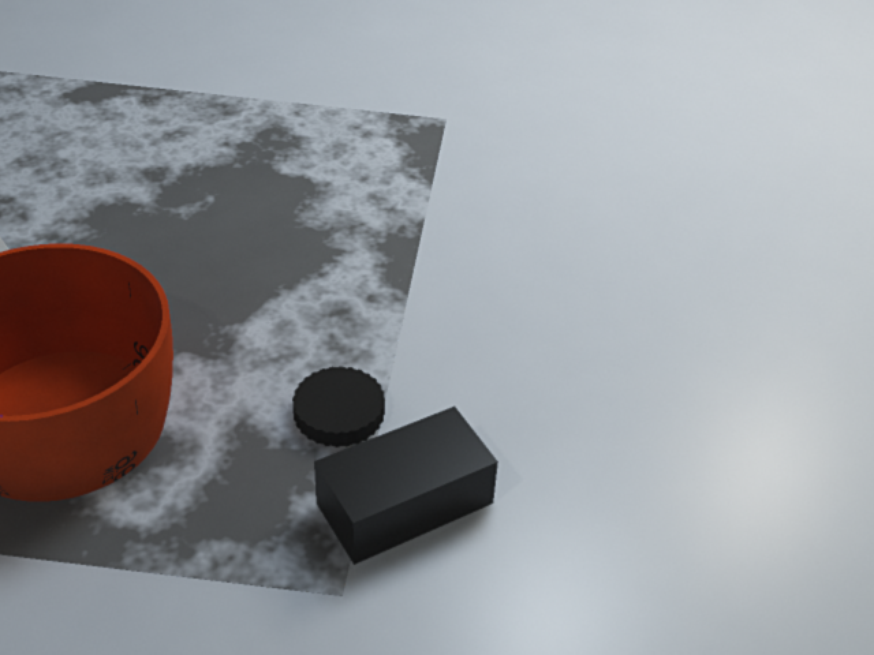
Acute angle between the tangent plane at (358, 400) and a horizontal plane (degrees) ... 0
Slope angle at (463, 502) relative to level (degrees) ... 90
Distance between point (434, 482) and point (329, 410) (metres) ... 0.10
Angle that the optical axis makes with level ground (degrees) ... 43
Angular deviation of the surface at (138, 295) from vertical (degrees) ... 4
